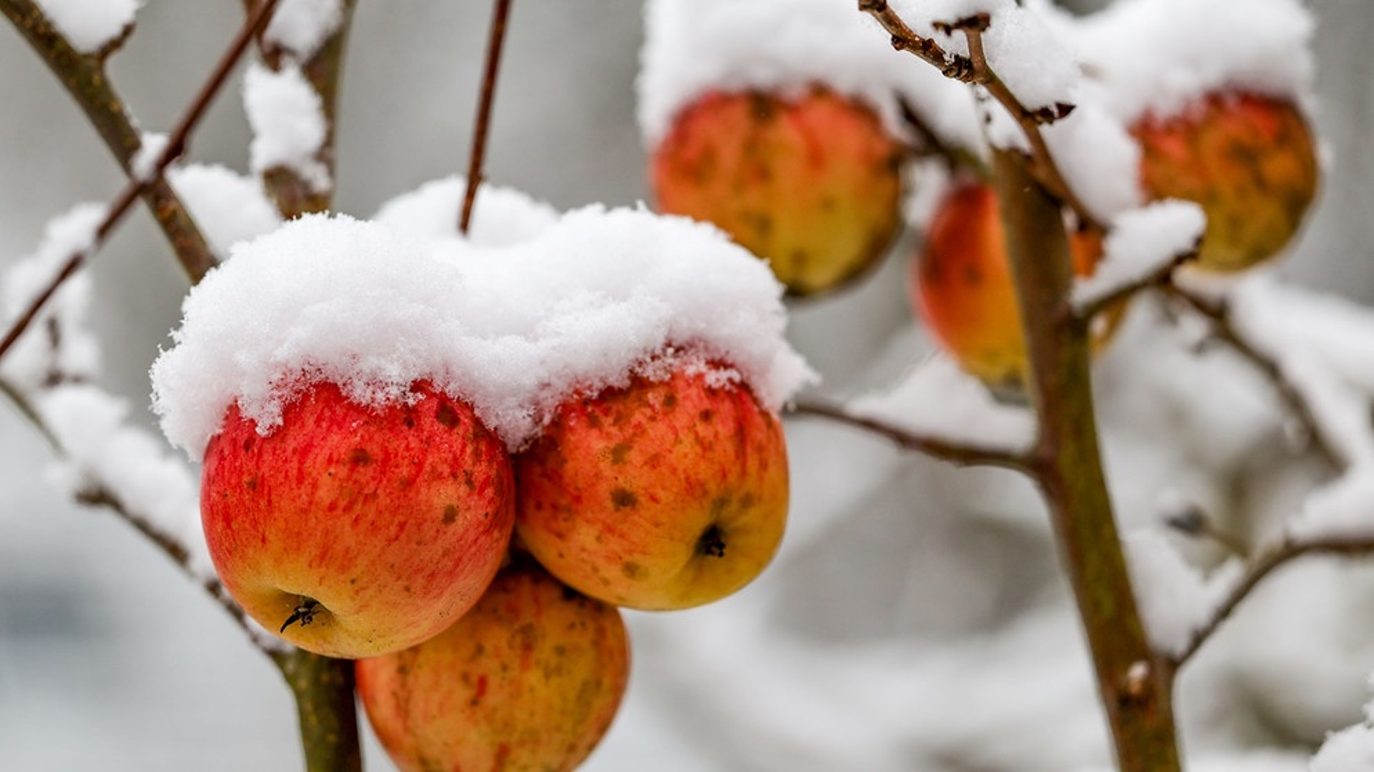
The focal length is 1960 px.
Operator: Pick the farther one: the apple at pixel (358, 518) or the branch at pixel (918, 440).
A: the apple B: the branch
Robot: B
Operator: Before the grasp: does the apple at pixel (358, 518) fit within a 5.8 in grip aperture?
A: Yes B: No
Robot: A
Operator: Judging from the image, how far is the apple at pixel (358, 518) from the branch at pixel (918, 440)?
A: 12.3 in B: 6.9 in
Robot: B
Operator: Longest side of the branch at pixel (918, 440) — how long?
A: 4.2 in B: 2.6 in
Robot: B
